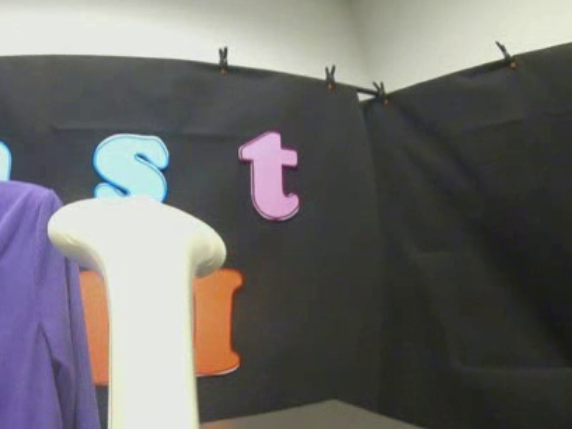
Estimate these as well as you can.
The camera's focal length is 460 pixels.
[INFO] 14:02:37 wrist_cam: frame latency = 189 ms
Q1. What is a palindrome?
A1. A palindrome is a word or phrase that reads the same forwards and backwards.

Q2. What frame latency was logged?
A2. The logged frame latency was 189 ms.

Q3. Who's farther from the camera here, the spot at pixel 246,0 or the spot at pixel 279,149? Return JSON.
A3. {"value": "spot at pixel 246,0"}

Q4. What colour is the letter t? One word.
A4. Pink

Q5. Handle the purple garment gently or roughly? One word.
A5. Gently

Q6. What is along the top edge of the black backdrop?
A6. Small dark clips

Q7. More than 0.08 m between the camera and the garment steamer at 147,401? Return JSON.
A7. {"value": true}

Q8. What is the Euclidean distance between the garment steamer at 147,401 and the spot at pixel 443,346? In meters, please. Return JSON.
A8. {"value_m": 1.47}

